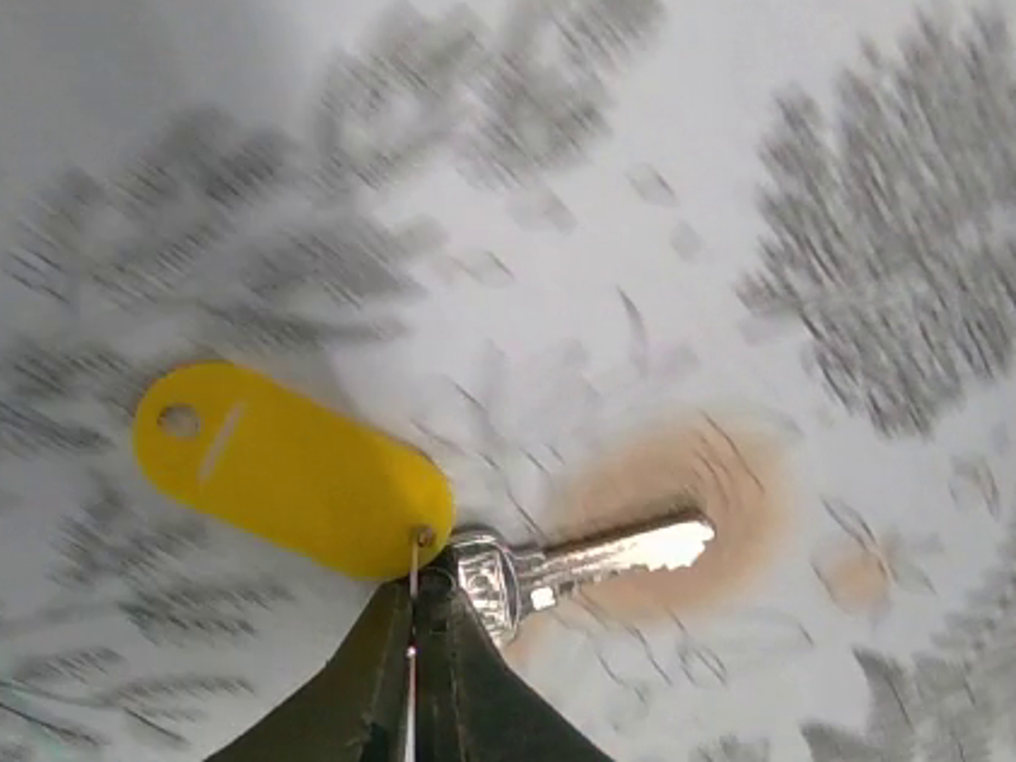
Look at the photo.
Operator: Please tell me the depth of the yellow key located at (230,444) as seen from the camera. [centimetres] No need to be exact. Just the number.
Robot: 13
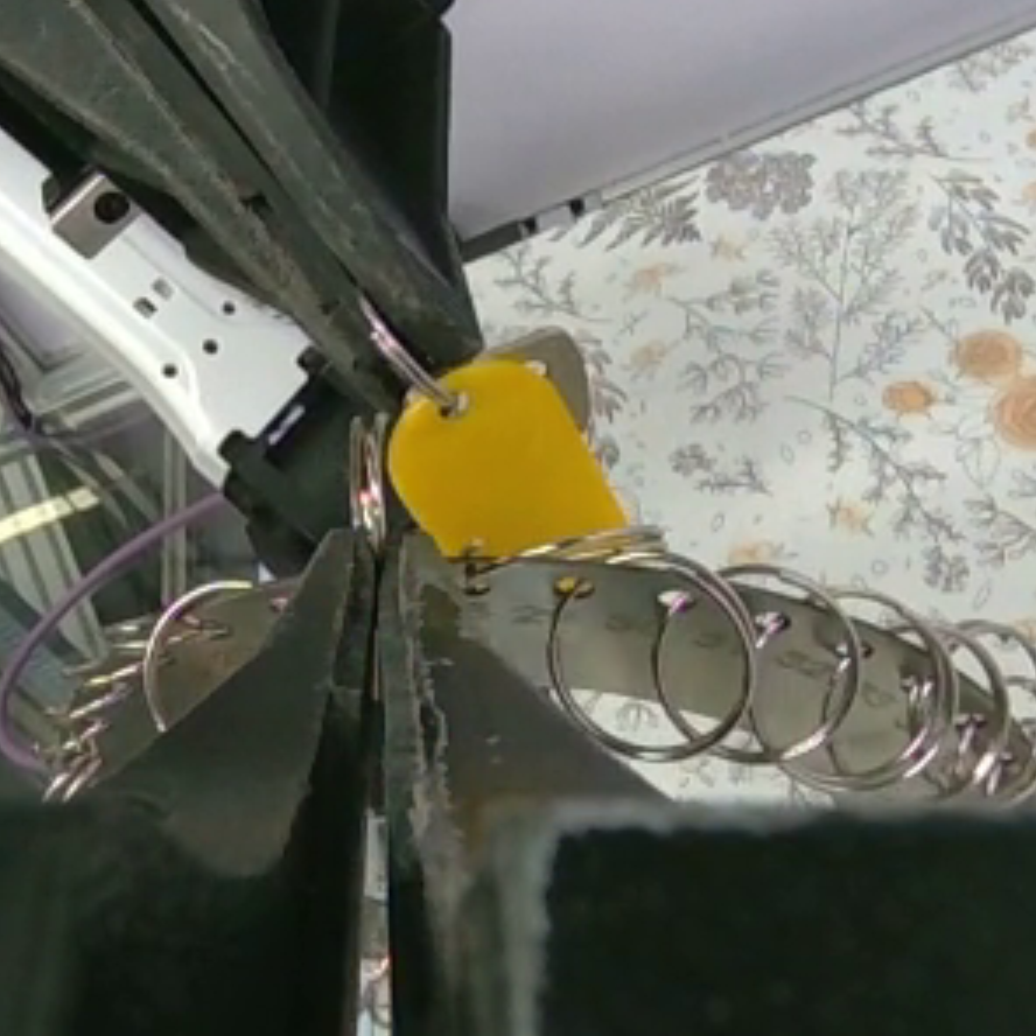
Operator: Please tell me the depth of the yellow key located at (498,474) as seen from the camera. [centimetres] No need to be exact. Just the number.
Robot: 16
